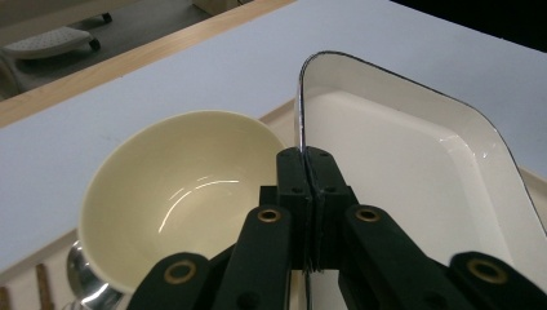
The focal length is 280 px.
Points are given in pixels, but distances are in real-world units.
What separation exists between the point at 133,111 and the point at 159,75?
6.5 cm

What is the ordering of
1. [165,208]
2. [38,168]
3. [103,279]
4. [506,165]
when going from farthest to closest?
[38,168]
[165,208]
[506,165]
[103,279]

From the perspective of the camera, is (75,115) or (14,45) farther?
(14,45)

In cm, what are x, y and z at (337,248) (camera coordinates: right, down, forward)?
(1.7, 2.5, 7.6)

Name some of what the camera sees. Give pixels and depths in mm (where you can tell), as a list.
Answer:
- white rounded-square dish (414, 169)
- round glossy cream bowl (174, 187): 225 mm

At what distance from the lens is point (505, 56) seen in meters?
0.332

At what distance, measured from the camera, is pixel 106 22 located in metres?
1.753

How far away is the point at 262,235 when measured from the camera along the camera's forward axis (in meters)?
0.064

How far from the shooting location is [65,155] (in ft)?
0.882

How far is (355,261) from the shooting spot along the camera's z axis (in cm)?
6.5

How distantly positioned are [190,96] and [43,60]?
1728 millimetres

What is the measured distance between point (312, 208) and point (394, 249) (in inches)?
1.00

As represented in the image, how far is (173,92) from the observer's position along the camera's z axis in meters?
0.321

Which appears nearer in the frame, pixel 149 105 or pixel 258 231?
pixel 258 231

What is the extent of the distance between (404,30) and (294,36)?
15.0 cm

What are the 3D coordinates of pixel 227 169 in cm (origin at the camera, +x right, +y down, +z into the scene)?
(-3.8, 1.2, 23.1)

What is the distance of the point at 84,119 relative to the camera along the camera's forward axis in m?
0.300

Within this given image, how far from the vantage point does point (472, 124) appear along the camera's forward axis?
0.650 feet
